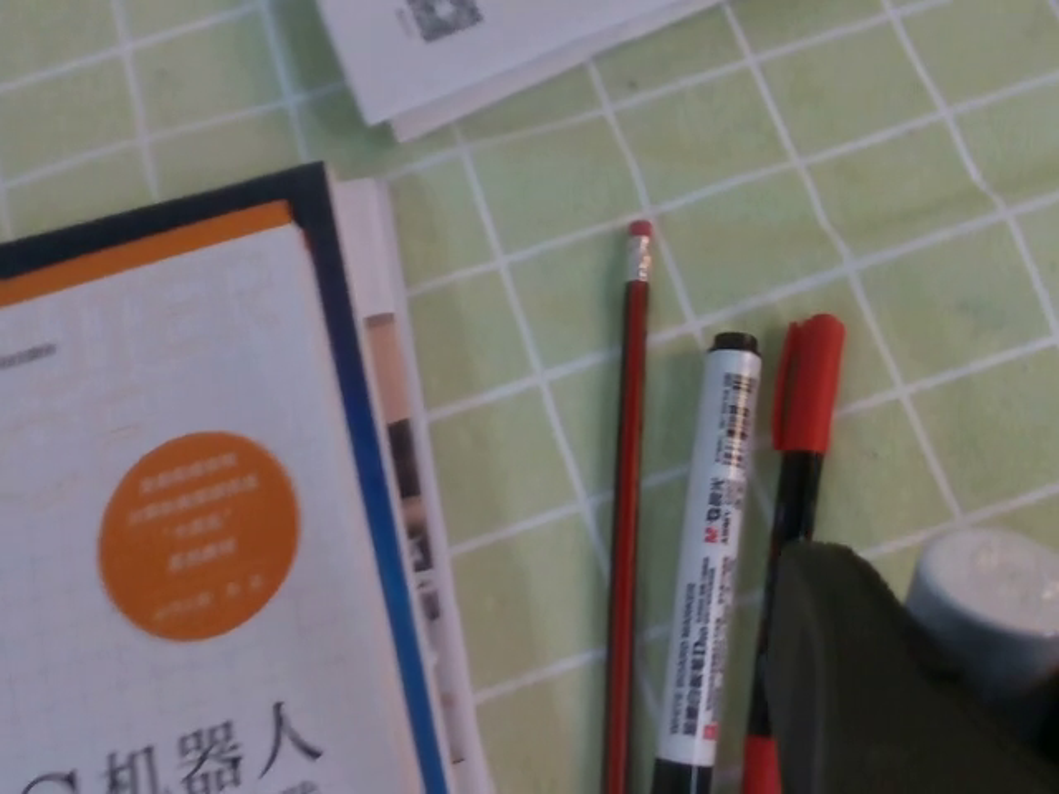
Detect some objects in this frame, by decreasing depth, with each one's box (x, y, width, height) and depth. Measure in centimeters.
- white book: [391, 0, 327, 142], 30.8 cm
- white book: [318, 0, 367, 137], 30.8 cm
- red and black marker: [741, 314, 105, 480], 27.9 cm
- dark red pencil: [602, 220, 50, 574], 26.3 cm
- white marker pen: [650, 332, 111, 462], 25.3 cm

